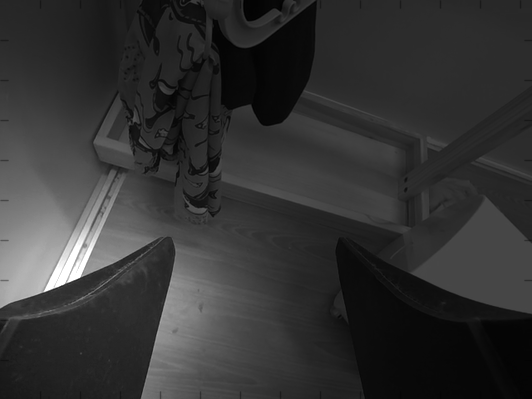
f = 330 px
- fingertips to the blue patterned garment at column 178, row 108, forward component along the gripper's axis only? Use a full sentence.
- The approach depth from the fingertips to the blue patterned garment at column 178, row 108 is about 140 millimeters.
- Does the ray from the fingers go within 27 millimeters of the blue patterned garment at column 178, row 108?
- No
